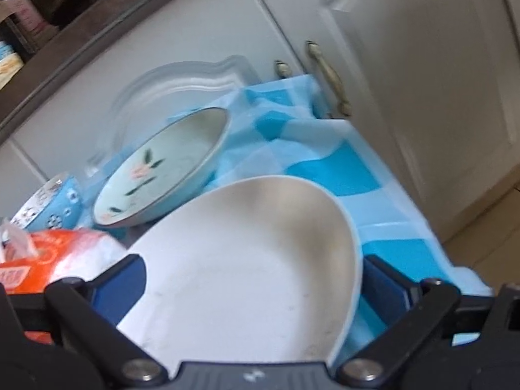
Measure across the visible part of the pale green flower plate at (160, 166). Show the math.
Physical size: about 15.4 cm
Opposite edges: (98, 224), (229, 118)
Apparent size = sqrt((229 - 98)^2 + (224 - 118)^2) = 169 px
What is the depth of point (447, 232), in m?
0.689
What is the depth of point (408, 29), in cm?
48.8
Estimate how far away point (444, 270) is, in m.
0.159
